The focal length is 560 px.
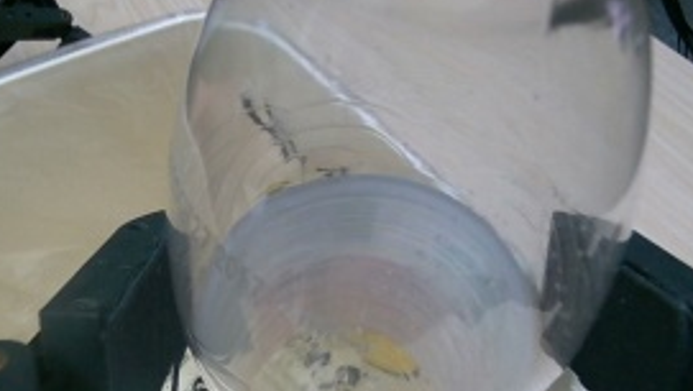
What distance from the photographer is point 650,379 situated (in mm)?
77

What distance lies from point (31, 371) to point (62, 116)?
0.128 meters

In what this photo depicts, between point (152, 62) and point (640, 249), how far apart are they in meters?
0.149

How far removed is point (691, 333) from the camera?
71 millimetres

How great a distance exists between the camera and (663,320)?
0.244 ft

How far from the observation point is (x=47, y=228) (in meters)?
0.191

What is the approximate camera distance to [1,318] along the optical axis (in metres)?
0.203

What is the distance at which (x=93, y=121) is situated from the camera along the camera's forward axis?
0.576 feet

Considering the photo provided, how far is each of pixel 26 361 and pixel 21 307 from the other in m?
0.174

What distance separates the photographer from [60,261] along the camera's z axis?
0.205 metres

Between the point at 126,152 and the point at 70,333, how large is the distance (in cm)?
14.2

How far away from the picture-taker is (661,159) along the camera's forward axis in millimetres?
363

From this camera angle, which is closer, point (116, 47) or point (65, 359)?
point (65, 359)

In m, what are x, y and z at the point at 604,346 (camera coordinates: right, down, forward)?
(0.039, 0.023, 0.086)

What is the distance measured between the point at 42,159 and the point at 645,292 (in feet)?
0.554

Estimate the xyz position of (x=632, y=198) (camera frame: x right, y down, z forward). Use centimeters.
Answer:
(16.5, 0.2, 32.8)

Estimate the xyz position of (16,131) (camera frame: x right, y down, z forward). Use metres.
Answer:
(-0.098, -0.019, 0.160)

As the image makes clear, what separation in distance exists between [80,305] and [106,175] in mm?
141

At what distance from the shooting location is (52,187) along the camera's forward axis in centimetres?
18.2
